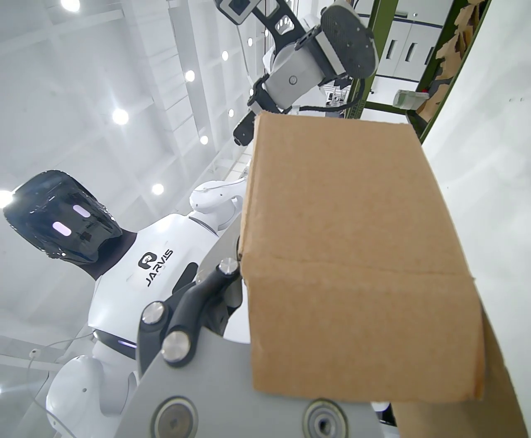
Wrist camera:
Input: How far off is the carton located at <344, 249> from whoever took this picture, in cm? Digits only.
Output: 6.0
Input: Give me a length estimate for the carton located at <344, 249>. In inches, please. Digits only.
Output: 4.2
